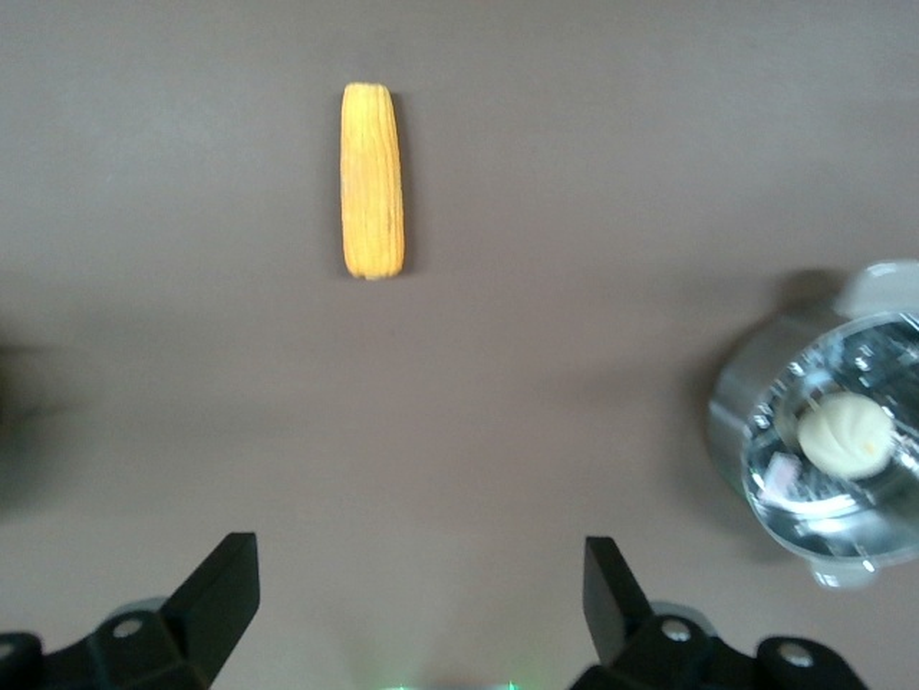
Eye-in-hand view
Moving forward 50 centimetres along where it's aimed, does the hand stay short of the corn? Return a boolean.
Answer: False
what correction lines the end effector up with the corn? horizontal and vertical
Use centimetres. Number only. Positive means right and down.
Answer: [-6.0, -16.5]
